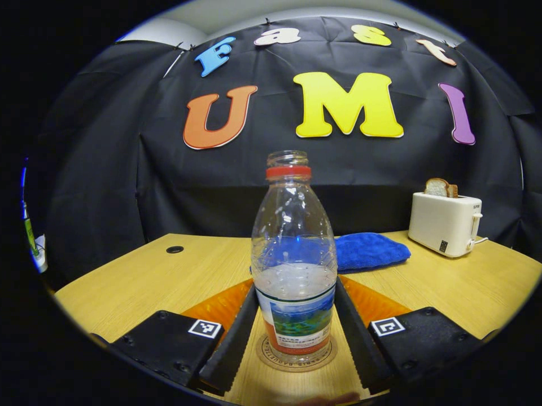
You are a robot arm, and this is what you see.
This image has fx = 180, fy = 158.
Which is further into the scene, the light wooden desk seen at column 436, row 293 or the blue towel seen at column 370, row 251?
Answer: blue towel
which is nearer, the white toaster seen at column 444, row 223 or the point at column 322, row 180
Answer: white toaster seen at column 444, row 223
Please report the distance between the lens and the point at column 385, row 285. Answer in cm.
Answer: 21.9
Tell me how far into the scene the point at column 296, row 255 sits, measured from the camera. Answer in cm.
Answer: 9.7
